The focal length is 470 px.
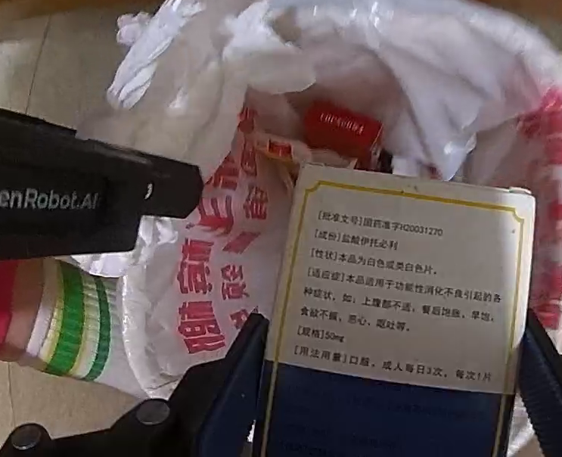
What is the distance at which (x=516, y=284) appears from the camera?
97mm

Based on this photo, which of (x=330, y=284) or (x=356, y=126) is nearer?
(x=330, y=284)

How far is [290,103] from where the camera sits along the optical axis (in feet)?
1.008

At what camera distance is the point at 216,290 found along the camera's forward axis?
30.2 centimetres

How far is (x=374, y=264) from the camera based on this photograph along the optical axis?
105 mm

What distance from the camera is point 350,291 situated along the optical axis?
0.104 meters

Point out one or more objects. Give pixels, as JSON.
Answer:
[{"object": "tissue", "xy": [213, 23]}]

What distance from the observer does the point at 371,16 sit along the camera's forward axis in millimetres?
200

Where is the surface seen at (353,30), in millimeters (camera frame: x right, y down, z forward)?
(32, -95, 208)

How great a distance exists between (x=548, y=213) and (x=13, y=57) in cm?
71.8

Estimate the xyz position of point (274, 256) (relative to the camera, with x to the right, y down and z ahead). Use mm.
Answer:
(-5, 20, 345)

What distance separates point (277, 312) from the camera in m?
0.107

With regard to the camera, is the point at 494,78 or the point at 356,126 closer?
the point at 494,78

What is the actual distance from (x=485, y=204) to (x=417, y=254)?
0.021m

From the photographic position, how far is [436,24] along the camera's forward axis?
7.59 inches

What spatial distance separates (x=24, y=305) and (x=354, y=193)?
22.6 centimetres

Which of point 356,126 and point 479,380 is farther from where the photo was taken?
point 356,126

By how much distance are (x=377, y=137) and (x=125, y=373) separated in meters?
0.242
